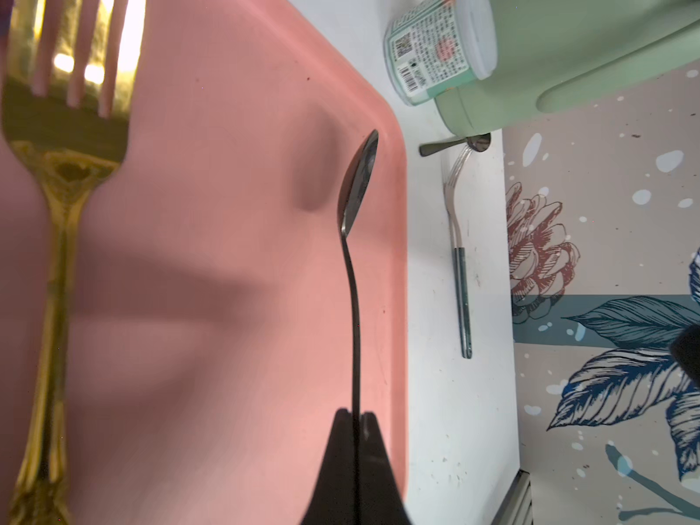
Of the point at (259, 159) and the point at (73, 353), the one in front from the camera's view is the point at (73, 353).
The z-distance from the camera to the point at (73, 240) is 3.4 inches.
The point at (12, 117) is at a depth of 3.1 inches.
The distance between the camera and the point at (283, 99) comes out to 5.9 inches.
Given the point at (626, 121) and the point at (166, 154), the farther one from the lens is the point at (626, 121).
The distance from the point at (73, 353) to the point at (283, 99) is 5.1 inches.
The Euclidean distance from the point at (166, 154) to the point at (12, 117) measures 1.4 inches.
